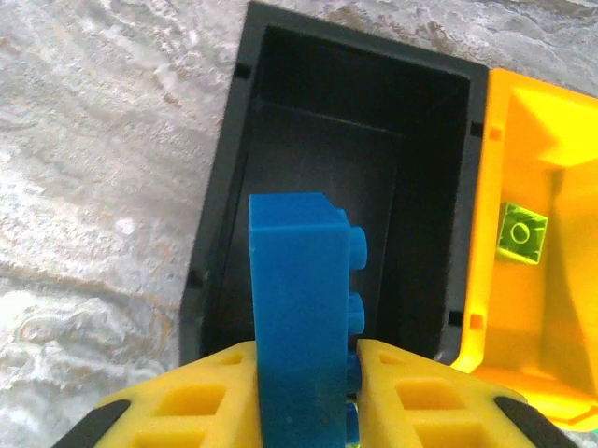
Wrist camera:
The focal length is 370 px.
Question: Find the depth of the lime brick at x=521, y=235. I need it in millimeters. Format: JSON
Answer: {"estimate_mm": 235}

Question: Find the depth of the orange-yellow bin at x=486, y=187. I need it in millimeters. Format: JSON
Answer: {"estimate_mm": 170}

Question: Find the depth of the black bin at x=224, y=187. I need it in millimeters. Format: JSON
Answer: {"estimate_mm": 150}

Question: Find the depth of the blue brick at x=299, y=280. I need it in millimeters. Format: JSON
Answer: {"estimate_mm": 69}

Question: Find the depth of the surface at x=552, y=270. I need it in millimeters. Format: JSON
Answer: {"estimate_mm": 251}

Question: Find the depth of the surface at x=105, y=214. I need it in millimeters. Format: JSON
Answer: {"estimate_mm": 214}

